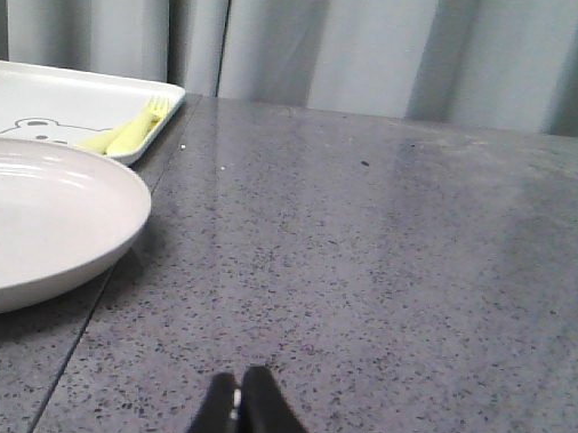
For a vector drawn from the pale yellow fork at (130,130) to the faint bear drawing at (35,128) in image coordinates, does its horizontal component point left or right? Format: JSON

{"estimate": "left"}

Suppose the faint bear drawing at (35,128) gets flicked horizontally so it crosses the whole picture before leaving. Does it go left or right? Format: JSON

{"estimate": "right"}

